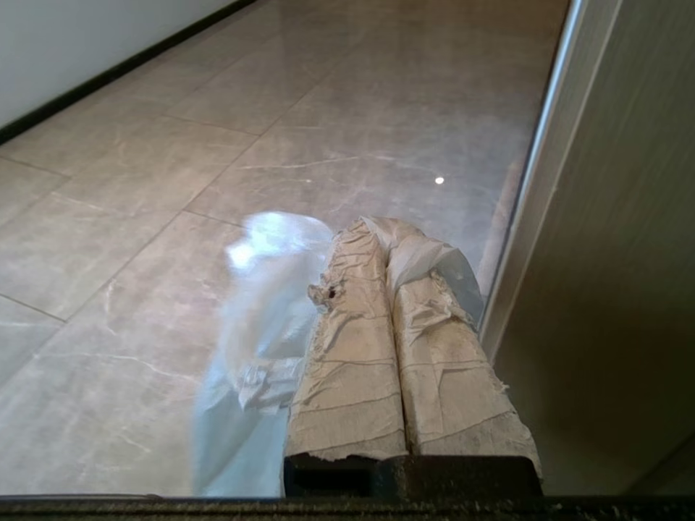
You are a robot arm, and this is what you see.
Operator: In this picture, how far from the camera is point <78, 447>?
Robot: approx. 79.6 cm
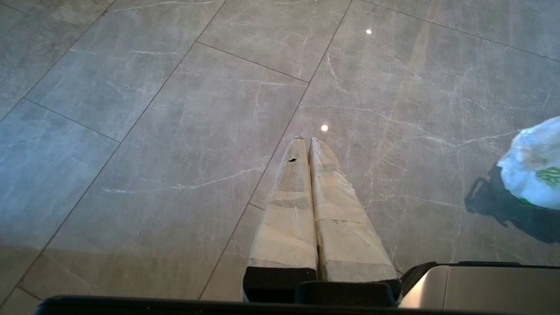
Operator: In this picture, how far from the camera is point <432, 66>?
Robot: approx. 91.5 cm
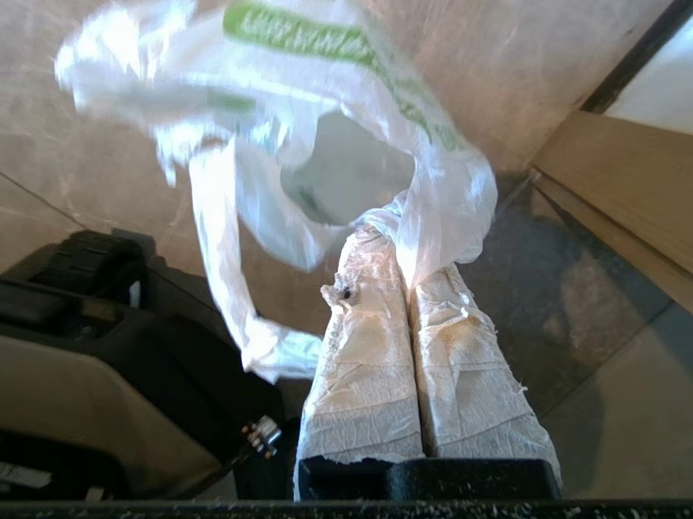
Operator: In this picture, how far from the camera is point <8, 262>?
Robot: approx. 64.5 cm
